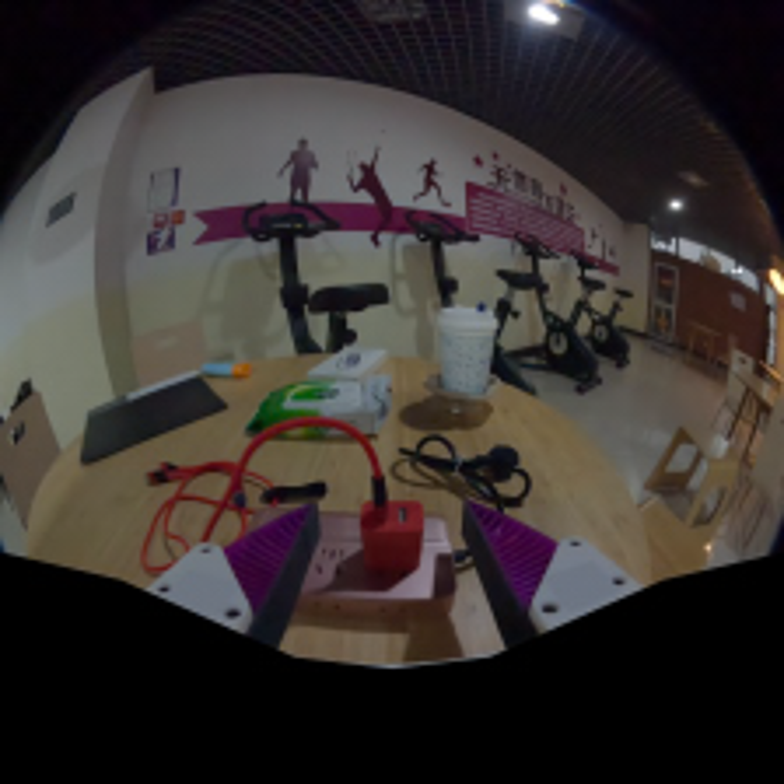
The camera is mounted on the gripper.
Which is the smaller physical object here, the red charger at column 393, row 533 or the white cup?
=> The red charger.
The location of the white cup at column 467, row 337: how do I move the red charger at column 393, row 533 there, using the camera's left/right, up/down and forward/back? Report lengths in mm.
=> Right 100 millimeters; up 153 millimeters; forward 238 millimeters.
